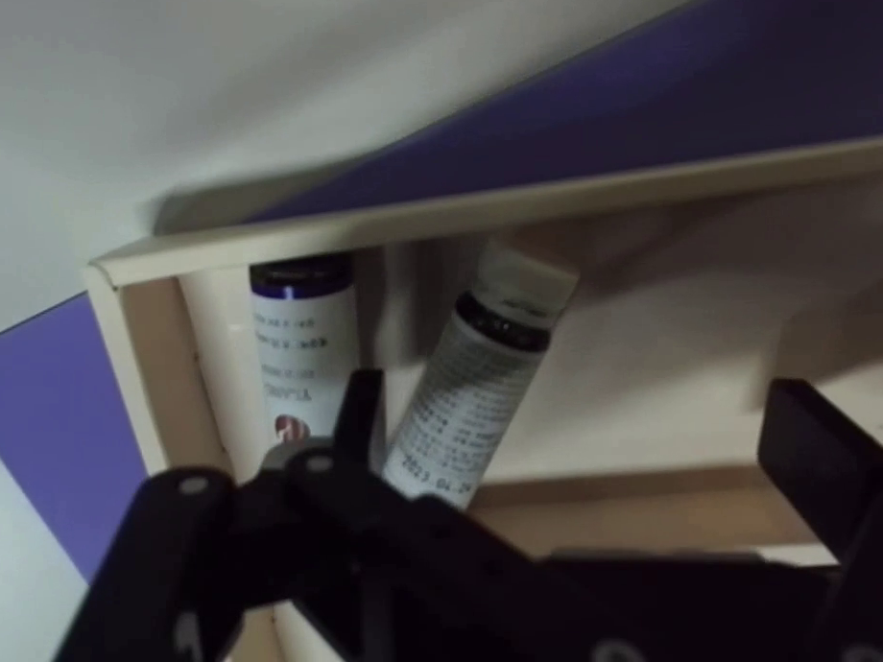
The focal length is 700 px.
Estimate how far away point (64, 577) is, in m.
0.227
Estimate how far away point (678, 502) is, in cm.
18.4
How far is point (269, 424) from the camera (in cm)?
17.1
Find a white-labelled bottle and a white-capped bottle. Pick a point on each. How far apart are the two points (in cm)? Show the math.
White-labelled bottle: pixel (303, 298), depth: about 15.6 cm
White-capped bottle: pixel (491, 348), depth: about 15.3 cm
Gap across the image: about 4.3 cm
Depth gap = 15.6 - 15.3 = 0.3 cm
Total distance = sqrt(gap across the image^2 + depth gap^2) = sqrt(4.3^2 + 0.3^2) = 4.3 cm
